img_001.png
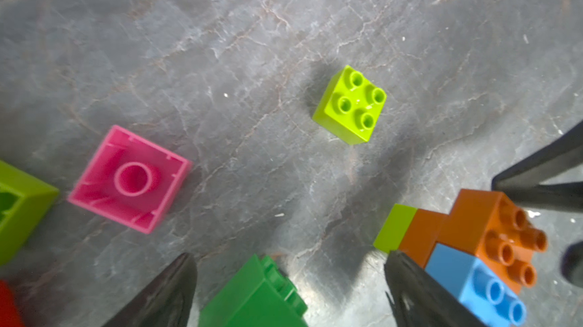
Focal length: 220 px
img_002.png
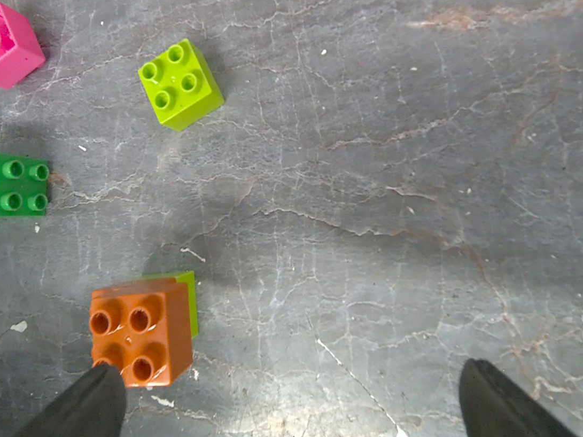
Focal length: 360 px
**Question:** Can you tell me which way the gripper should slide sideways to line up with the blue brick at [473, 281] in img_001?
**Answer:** right

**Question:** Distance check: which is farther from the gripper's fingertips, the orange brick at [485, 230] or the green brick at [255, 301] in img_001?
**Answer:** orange brick

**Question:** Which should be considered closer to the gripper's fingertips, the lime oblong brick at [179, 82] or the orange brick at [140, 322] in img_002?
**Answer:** orange brick

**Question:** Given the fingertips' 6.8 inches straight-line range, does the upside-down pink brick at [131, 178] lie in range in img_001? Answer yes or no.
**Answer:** Yes.

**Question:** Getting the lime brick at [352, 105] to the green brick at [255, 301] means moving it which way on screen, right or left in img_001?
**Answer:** left

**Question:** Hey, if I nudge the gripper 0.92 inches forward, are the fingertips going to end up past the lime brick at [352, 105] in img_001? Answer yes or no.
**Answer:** No.

